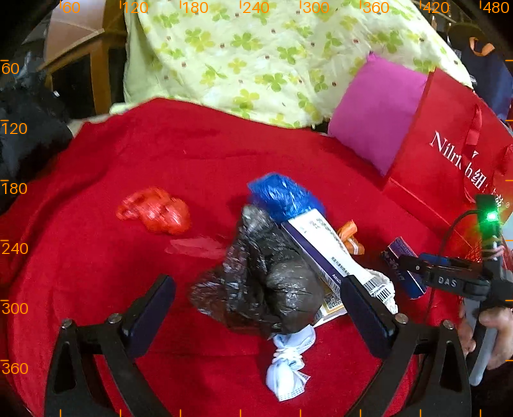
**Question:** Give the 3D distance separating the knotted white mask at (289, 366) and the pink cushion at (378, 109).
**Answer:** 58.8 cm

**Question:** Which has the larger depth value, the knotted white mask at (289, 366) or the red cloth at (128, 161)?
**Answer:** The red cloth

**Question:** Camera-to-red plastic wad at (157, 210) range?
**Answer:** 21.9 cm

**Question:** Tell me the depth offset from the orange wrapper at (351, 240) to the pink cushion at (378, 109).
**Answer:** 16.8 cm

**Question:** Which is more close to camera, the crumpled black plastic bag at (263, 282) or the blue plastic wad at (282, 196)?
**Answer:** The crumpled black plastic bag

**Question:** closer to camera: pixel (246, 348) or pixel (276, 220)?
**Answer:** Pixel (246, 348)

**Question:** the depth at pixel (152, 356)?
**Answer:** 13.4 cm

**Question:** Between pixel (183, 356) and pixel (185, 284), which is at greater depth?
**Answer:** Pixel (185, 284)

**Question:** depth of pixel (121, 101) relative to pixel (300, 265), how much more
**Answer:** 51.0 cm

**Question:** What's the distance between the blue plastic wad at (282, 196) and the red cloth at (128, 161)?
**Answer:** 36.1 cm

